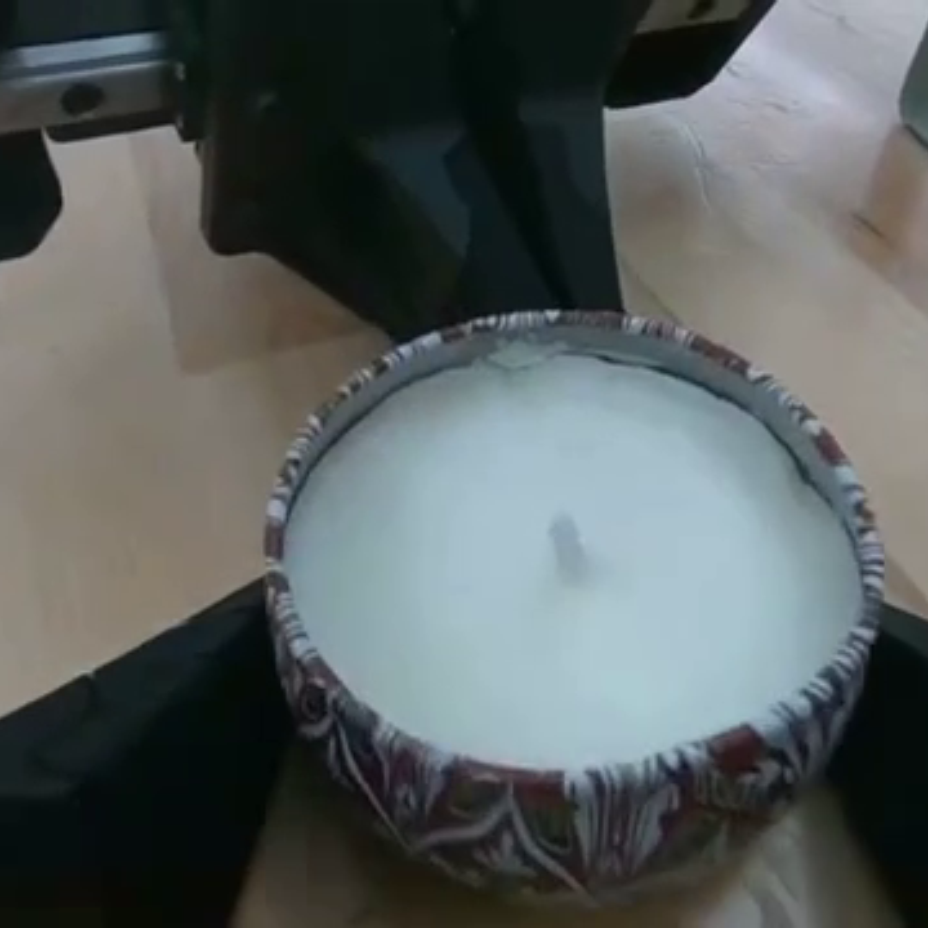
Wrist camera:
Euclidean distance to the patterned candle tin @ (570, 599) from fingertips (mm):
22
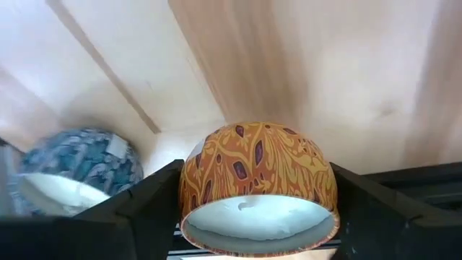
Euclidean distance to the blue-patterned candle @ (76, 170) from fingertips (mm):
82
